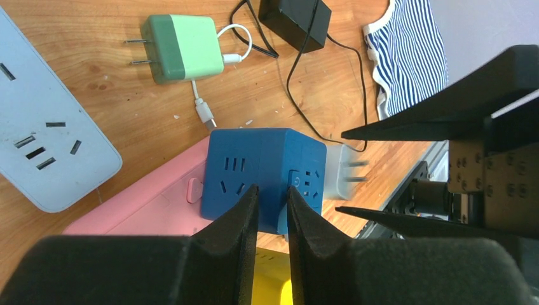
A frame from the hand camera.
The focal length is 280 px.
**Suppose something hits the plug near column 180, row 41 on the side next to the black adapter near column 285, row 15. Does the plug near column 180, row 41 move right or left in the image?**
left

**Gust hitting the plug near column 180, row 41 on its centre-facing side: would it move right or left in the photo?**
left

